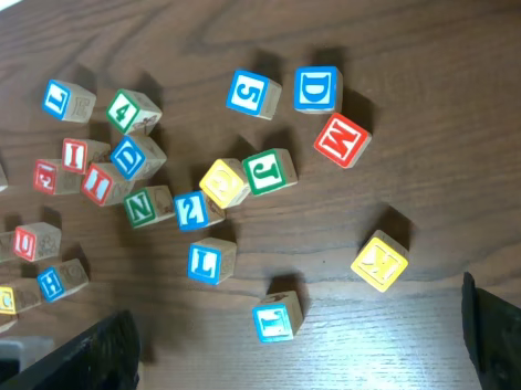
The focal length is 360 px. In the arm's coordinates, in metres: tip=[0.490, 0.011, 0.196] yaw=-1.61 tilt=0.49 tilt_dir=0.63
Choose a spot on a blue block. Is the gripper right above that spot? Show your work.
Blue block: pixel (54, 105)
Going straight down, the gripper lands at: (369, 229)
Gap right in the picture ≈ -0.293 m
Gap up in the picture ≈ 0.109 m
Picture right, in the arm's axes = (cos(yaw), sin(yaw)) = (cos(-1.61), sin(-1.61)) = (-0.039, -0.999)
Picture up, in the arm's axes = (-sin(yaw), cos(yaw)) = (0.999, -0.039)
Move = gap right · picture right + gap up · picture up = -0.293 · (-0.039, -0.999) + 0.109 · (0.999, -0.039) = (0.120, 0.288) m
New position = tip + move = (0.490, 0.011) + (0.120, 0.288) = (0.610, 0.299) m
Length of the move = √(0.120² + 0.288²) = 0.312 m
Lined up (within 0.02 m)? 0.312 ≥ 0.02, so no
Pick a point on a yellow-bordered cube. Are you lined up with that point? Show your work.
Yellow-bordered cube: pixel (378, 265)
Going straight down, the gripper lands at: (369, 229)
Gap right in the picture ≈ 0.010 m
Gap up in the picture ≈ -0.022 m
Picture right, in the arm's axes = (cos(yaw), sin(yaw)) = (cos(-1.61), sin(-1.61)) = (-0.039, -0.999)
Picture up, in the arm's axes = (-sin(yaw), cos(yaw)) = (0.999, -0.039)
Move = gap right · picture right + gap up · picture up = 0.010 · (-0.039, -0.999) + (-0.022) · (0.999, -0.039) = (-0.022, -0.009) m
New position = tip + move = (0.490, 0.011) + (-0.022, -0.009) = (0.468, 0.002) m
Length of the move = √((-0.022)² + (-0.009)²) = 0.024 m
Lined up (within 0.02 m)? 0.024 ≥ 0.02, so no
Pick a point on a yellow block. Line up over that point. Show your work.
Yellow block: pixel (6, 303)
Going straight down, the gripper lands at: (369, 229)
Gap right in the picture ≈ -0.386 m
Gap up in the picture ≈ -0.099 m
Picture right, in the arm's axes = (cos(yaw), sin(yaw)) = (cos(-1.61), sin(-1.61)) = (-0.039, -0.999)
Picture up, in the arm's axes = (-sin(yaw), cos(yaw)) = (0.999, -0.039)
Move = gap right · picture right + gap up · picture up = -0.386 · (-0.039, -0.999) + (-0.099) · (0.999, -0.039) = (-0.084, 0.389) m
New position = tip + move = (0.490, 0.011) + (-0.084, 0.389) = (0.406, 0.400) m
Length of the move = √((-0.084)² + 0.389²) = 0.398 m
Lined up before moving (within 0.02 m)? 0.398 ≥ 0.02, so no
